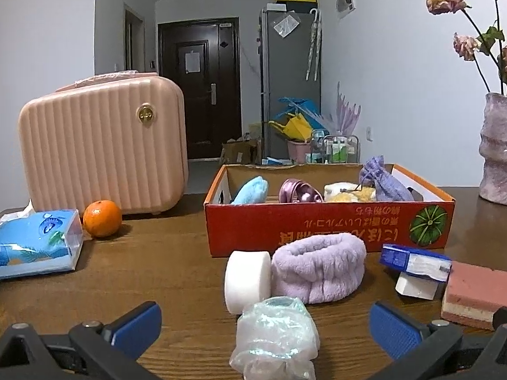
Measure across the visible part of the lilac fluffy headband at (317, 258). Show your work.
Real size ≈ 7.1 cm
Endpoints: (316, 234), (321, 303)
Size in the image = √((321 − 316)² + (303 − 234)²) = 69 px
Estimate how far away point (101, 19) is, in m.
2.162
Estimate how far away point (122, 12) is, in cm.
262.5
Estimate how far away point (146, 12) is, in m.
3.456
